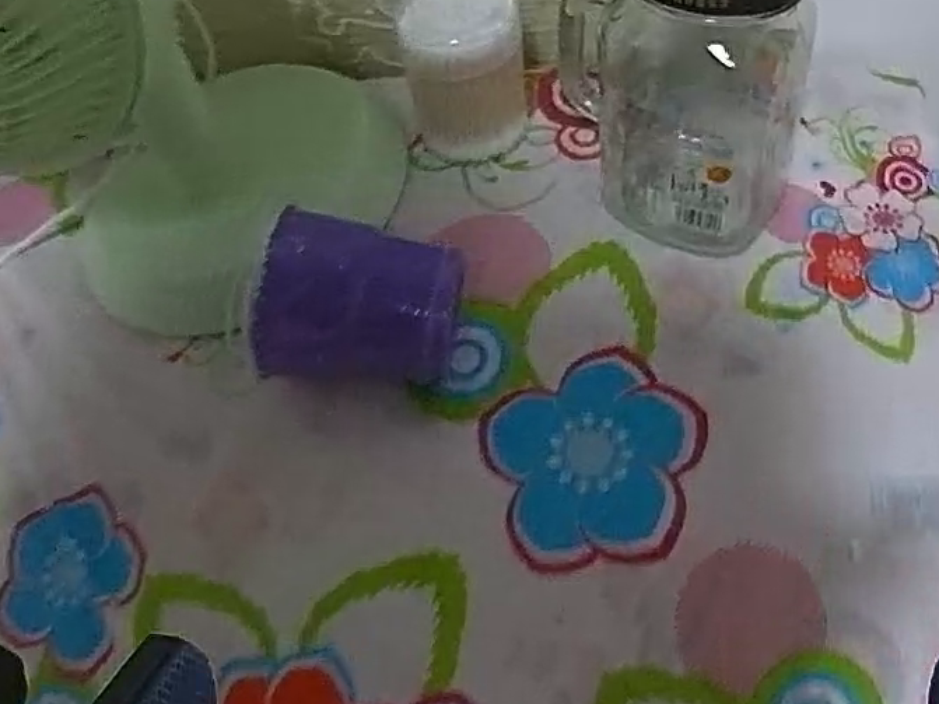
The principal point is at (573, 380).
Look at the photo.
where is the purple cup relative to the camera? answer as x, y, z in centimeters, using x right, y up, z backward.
(-7.9, 3.2, -30.5)

